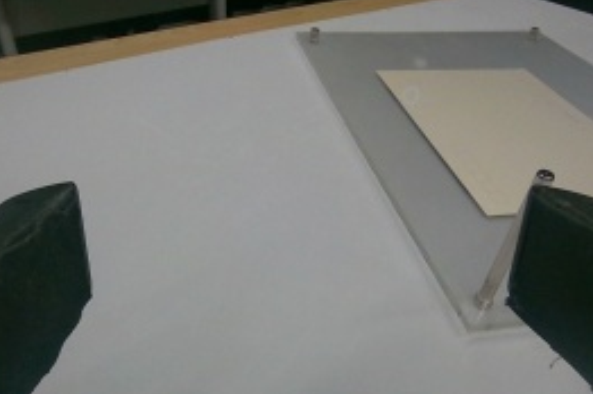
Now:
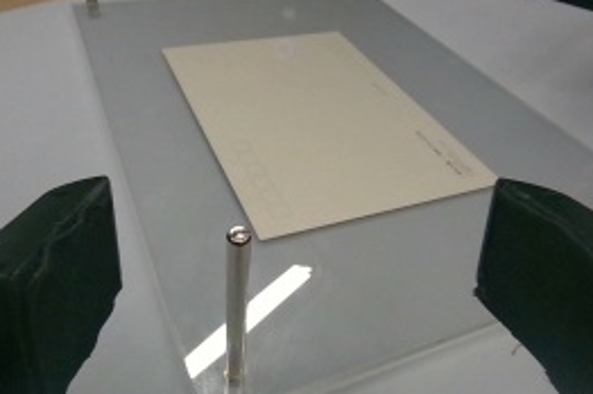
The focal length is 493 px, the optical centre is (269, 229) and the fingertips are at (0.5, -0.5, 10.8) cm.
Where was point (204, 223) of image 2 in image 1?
[439, 199]
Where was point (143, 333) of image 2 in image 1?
[404, 269]
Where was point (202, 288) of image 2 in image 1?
[446, 243]
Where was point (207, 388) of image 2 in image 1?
[464, 307]
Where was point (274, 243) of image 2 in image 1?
[496, 219]
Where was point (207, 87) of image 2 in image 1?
[420, 102]
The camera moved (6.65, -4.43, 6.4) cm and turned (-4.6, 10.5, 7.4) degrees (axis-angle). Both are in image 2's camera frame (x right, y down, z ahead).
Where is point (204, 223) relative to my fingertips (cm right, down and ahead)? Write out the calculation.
Match in image 1: (439, 199)
Lens distortion: small
Corrected for the turn = (439, 199) rotated by (4.6, -10.5, -7.4) degrees = (337, 146)
Shift in x = 337 - 204 = 133 px
Pixels from centre = 337 - 269 = 68 px
Depth = (focal length * move right - pixels from centre * move ahead) / shift = (493 * 6.65 - 68 * 6.4) / 133 = (3278.45 - 435.2) / 133 = 2843.25 / 133 = 21.4 cm
Right of the camera = (x - centre x) * depth / focal length = (204 - 269) * 21.4 / 493 = -2.8 cm
Down from the camera = (y - centre y) * depth / focal length = (223 - 229) * 21.4 / 493 = -0.3 cm
Offset = (right, down, depth) - fingertips = (-2.8, -0.3, 21.4) - (0.5, -0.5, 10.8) = (-3.3, 0.2, 10.6) cm
Would closing now pinch that exact spot? no
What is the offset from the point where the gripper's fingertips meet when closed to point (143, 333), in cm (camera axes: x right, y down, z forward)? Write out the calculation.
Match in image 1: (404, 269)
Lens distortion: small
Corrected for the turn = (404, 269) rotated by (4.6, -10.5, -7.4) degrees = (312, 217)
Shift in x = 312 - 143 = 169 px
Pixels from centre = 312 - 269 = 43 px
Depth = (focal length * move right - pixels from centre * move ahead) / shift = (493 * 6.65 - 43 * 6.4) / 169 = (3278.45 - 275.2) / 169 = 3003.25 / 169 = 17.8 cm
Right of the camera = (x - centre x) * depth / focal length = (143 - 269) * 17.8 / 493 = -4.5 cm
Down from the camera = (y - centre y) * depth / focal length = (333 - 229) * 17.8 / 493 = 3.8 cm
Offset = (right, down, depth) - fingertips = (-4.5, 3.8, 17.8) - (0.5, -0.5, 10.8) = (-5.0, 4.3, 7.0) cm
Would closing now pinch that exact spot? no
